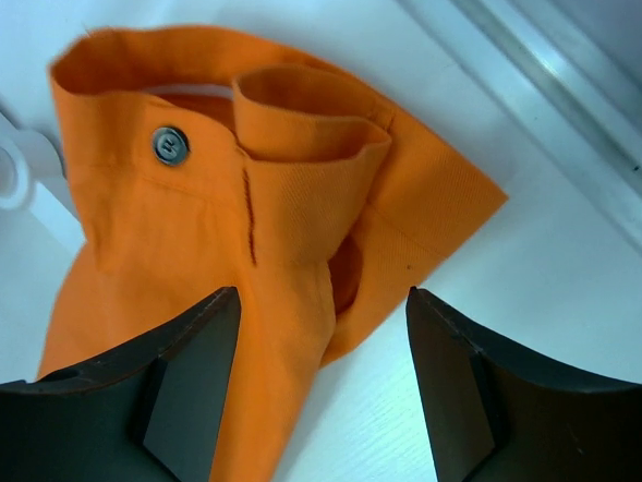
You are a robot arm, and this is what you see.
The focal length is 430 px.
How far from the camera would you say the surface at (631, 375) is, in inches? 8.4 inches
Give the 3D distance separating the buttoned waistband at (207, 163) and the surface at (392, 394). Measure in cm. 17.1 centimetres
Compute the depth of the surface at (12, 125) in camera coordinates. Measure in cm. 32.7 centimetres
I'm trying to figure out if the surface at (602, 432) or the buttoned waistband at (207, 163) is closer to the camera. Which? the surface at (602, 432)
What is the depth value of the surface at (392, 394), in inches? 10.2 inches
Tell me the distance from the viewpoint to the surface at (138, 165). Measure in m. 0.229 metres
